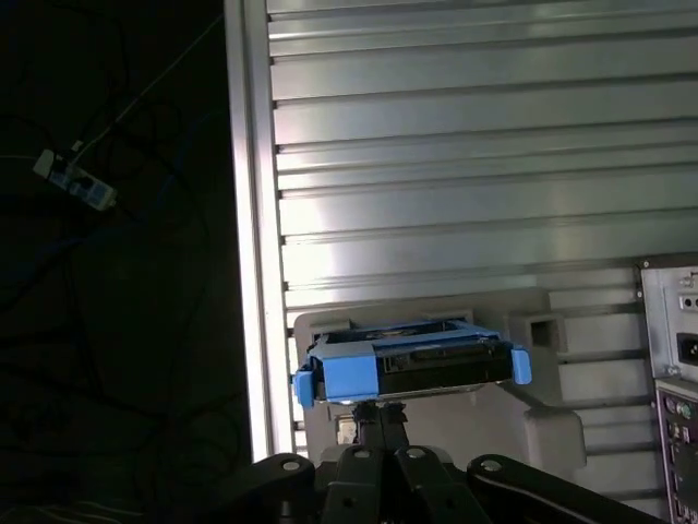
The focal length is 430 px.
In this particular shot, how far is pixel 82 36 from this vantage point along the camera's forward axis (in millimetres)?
1196

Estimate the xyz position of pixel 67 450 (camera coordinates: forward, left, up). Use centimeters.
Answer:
(115.2, 76.1, -49.4)

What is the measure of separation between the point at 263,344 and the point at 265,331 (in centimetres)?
1.1

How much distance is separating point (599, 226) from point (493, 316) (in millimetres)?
122

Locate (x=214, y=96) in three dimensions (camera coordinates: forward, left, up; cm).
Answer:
(120.1, 37.6, 47.7)

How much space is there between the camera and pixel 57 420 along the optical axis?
115.2 centimetres

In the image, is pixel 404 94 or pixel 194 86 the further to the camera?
pixel 194 86

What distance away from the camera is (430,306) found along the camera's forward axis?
0.363m

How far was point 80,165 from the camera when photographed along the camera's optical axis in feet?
3.877

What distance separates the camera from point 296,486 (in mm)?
104

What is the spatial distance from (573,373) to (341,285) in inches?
8.30

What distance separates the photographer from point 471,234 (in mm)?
370

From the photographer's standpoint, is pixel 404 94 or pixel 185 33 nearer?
pixel 404 94

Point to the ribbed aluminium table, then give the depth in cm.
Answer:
(436, 164), 37.2 cm

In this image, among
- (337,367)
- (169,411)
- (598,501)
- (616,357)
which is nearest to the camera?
(598,501)

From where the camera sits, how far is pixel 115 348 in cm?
116.1

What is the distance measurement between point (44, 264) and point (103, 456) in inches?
21.44

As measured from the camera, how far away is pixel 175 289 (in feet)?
3.847

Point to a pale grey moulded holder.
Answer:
(533,426)
